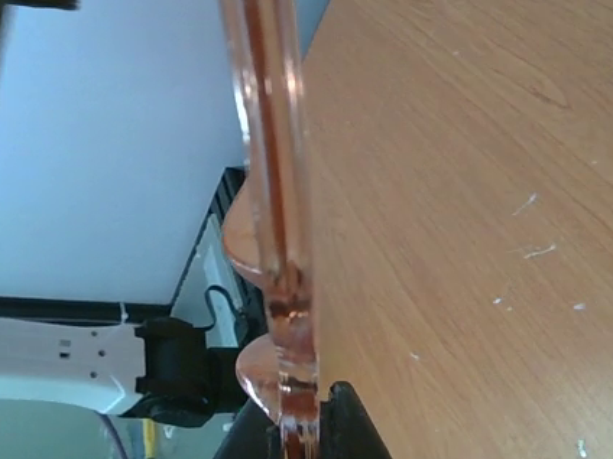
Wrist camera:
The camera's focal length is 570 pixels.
Q1. When you look at this photo, can you tell me which of the two, the spot at pixel column 38, row 147 or the spot at pixel column 136, row 279, is positioned farther away from the camera that took it?
A1. The spot at pixel column 136, row 279.

Q2. When you look at this photo, can you tell me which of the two, the spot at pixel column 156, row 344 or the spot at pixel column 428, row 332, is positioned farther away from the camera that took it?
A2. The spot at pixel column 156, row 344.

Q3. When you look at this photo, can you tell me which of the two, the spot at pixel column 482, row 108 or the spot at pixel column 406, row 0, is positioned farther away from the camera that took it?
A3. The spot at pixel column 406, row 0.

Q4. What distance is there between the spot at pixel column 156, row 344 and the spot at pixel column 428, row 332?
A4. About 237 millimeters.

